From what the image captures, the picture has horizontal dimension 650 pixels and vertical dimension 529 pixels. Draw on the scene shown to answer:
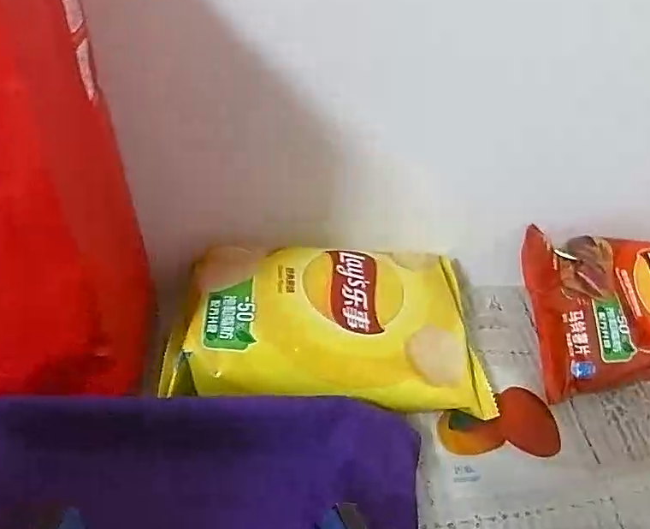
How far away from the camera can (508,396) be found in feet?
1.02

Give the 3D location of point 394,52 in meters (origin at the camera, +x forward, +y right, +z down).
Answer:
(0.287, 0.045, -0.122)

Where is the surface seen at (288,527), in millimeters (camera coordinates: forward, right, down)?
(223, -13, 121)

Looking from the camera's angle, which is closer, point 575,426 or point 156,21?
point 156,21

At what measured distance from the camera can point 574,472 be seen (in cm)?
27.0

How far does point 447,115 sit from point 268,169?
0.383 ft

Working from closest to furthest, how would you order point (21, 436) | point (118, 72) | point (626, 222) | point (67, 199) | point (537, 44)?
point (67, 199) < point (21, 436) < point (118, 72) < point (537, 44) < point (626, 222)

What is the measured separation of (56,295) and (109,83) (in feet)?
0.43

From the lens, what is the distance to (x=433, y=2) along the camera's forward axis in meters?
0.27

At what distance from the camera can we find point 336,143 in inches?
12.49

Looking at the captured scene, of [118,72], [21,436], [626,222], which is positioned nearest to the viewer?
[21,436]

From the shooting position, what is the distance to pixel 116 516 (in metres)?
0.22

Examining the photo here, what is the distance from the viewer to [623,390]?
0.33 meters

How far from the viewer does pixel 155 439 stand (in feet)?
0.81

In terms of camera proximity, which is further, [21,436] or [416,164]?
[416,164]

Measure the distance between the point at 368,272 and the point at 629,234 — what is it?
0.24 meters

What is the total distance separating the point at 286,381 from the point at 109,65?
198 mm

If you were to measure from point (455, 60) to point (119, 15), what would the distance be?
187 millimetres

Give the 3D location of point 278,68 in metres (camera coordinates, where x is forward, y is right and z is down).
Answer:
(0.284, -0.021, -0.111)

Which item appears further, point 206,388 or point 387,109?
point 387,109

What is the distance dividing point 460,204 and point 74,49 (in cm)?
25.4

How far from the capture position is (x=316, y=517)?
0.740ft

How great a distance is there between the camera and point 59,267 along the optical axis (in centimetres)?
20.4
